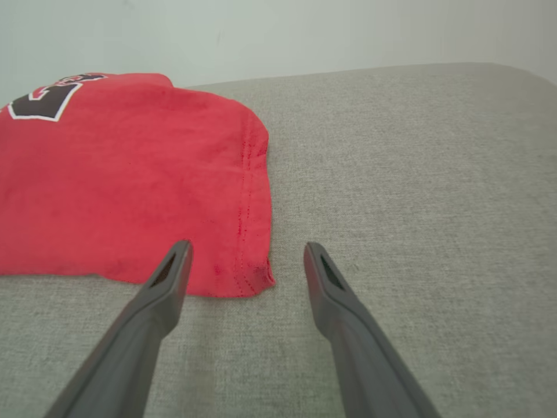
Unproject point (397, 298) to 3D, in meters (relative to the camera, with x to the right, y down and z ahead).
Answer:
(0.055, 0.042, 0.139)

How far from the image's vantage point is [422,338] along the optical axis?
127 mm

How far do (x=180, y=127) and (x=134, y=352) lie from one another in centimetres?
15.7

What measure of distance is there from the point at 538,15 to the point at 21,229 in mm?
824

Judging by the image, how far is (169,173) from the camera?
0.546 feet

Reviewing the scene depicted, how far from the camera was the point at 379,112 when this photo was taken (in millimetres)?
259

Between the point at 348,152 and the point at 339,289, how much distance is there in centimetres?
14.5

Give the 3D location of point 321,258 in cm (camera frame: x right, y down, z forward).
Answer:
(1.5, 1.7, 10.3)

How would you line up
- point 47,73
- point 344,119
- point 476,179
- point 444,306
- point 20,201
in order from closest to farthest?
point 444,306 → point 20,201 → point 476,179 → point 344,119 → point 47,73

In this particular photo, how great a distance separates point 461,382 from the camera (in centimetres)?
11.6

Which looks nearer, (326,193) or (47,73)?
(326,193)

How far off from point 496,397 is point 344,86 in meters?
0.28

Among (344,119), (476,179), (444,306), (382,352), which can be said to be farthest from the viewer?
(344,119)

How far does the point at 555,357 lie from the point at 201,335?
149 mm

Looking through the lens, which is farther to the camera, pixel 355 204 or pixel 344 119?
pixel 344 119

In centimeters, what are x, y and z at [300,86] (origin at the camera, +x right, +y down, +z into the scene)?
(2.4, -13.6, 32.2)

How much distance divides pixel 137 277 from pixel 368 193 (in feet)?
0.47

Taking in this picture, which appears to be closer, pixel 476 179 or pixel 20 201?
pixel 20 201

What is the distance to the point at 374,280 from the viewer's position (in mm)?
144

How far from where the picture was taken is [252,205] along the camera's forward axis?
0.16 meters

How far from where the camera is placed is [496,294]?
14.0cm

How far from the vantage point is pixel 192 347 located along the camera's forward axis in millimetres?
124

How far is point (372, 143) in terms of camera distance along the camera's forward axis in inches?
8.76
